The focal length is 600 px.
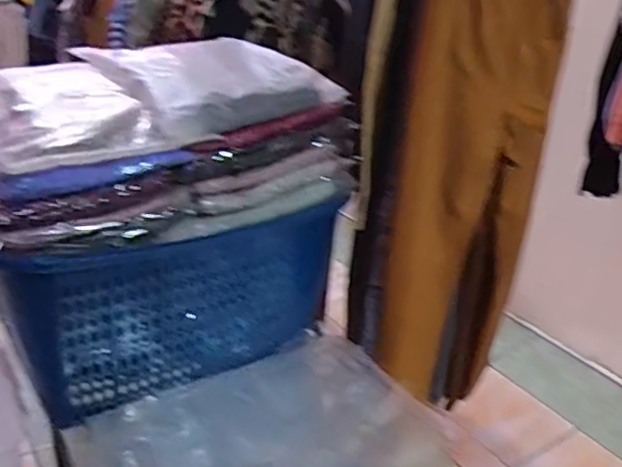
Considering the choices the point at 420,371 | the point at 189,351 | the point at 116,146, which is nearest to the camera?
the point at 116,146

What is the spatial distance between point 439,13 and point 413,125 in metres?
0.147

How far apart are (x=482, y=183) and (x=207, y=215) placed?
1.413 ft

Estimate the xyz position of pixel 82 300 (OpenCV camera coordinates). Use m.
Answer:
(-0.290, 0.084, 0.762)

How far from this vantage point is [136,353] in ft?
2.748

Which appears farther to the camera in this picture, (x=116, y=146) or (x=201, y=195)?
(x=201, y=195)

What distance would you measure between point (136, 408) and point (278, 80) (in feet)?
1.675

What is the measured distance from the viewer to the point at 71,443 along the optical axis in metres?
0.850

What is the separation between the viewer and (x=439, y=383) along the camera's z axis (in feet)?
3.968

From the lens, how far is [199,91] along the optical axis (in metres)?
0.779

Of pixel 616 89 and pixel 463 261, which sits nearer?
pixel 463 261

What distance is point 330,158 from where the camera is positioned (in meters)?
0.888

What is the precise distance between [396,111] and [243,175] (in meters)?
0.235

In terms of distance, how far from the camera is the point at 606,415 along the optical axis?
2.154m

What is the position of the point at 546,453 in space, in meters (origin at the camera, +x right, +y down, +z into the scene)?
(0.743, 0.692, 1.894)

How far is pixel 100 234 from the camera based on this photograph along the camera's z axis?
74.3 centimetres

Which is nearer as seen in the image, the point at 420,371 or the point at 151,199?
the point at 151,199

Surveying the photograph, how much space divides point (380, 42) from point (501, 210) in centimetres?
36.4

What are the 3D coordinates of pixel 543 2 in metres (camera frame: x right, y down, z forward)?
(0.338, -0.335, 0.869)

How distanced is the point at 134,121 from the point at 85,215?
0.132 metres

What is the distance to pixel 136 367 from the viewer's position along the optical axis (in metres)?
0.850

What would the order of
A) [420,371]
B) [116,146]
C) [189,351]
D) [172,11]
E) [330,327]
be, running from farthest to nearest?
1. [330,327]
2. [172,11]
3. [420,371]
4. [189,351]
5. [116,146]

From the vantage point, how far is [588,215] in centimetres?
205.3
